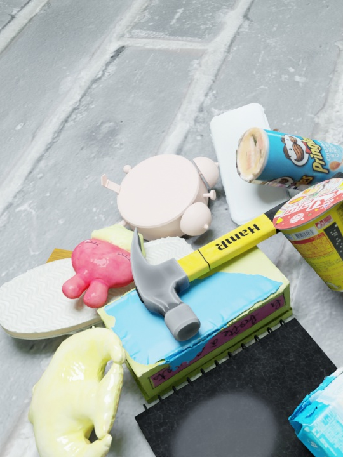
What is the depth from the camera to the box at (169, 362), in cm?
74.4
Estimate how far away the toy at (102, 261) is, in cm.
75.8
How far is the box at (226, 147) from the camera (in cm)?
89.2
